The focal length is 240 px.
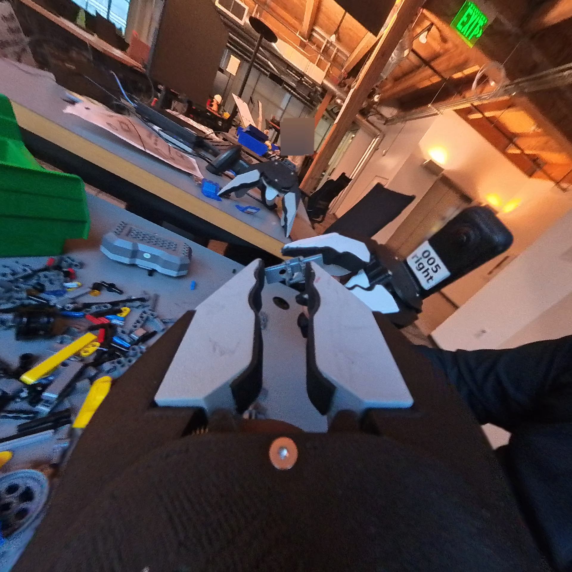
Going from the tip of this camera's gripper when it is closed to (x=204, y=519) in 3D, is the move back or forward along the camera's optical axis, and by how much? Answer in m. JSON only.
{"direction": "back", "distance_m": 0.111}

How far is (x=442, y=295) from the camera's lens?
4587 mm

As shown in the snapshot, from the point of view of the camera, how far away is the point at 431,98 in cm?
454.0

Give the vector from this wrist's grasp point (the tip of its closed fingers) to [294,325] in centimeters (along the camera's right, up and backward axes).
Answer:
(1.4, -8.3, -25.7)

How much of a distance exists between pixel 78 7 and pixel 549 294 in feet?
20.59

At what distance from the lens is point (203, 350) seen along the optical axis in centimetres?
7.7

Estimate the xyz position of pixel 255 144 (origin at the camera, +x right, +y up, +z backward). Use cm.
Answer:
(-31.4, 144.1, -244.7)

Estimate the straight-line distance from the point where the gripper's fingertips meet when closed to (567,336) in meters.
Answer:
0.40

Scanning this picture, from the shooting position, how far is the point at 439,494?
0.145 feet

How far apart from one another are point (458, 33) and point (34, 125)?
435.3 cm

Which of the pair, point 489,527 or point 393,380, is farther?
point 393,380

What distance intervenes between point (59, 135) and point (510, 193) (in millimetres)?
6438

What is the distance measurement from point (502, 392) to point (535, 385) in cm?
4.0

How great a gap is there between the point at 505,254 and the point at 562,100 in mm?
2055

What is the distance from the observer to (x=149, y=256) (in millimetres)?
312

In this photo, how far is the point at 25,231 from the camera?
234 millimetres

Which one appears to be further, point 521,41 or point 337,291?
point 521,41

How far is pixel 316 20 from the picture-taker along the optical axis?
4732mm

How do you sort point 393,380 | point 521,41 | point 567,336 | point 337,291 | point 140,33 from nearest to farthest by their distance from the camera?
point 393,380 → point 337,291 → point 567,336 → point 521,41 → point 140,33

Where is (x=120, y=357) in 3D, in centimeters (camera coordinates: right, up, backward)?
(-14.9, -6.4, -21.7)

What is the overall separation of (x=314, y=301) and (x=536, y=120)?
504.3 cm

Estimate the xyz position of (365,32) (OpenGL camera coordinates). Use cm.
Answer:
(139.4, 442.6, -419.7)

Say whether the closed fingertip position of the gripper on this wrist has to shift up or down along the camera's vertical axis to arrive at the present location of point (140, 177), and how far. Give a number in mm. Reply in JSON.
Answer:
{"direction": "up", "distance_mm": 167}

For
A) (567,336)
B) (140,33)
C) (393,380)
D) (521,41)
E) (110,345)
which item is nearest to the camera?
(393,380)

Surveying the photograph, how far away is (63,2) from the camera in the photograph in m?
2.93

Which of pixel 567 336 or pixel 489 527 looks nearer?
pixel 489 527

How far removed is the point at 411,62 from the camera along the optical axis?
4.25 meters
